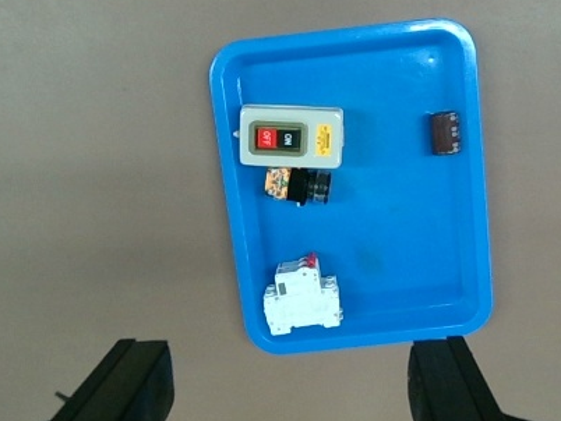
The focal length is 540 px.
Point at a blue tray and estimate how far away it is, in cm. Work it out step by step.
Pixel: (399, 233)
Edges: (338, 29), (372, 344)
Size in the image = sqrt((372 - 338)^2 + (344 - 29)^2) = 317 px
Actual size ≈ 32.9 cm
Depth = focal length * actual size / size in the image = 540 * 32.9 / 317 = 56.0 cm
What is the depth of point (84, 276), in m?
0.596
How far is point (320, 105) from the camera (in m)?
0.564
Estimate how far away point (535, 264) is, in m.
0.593
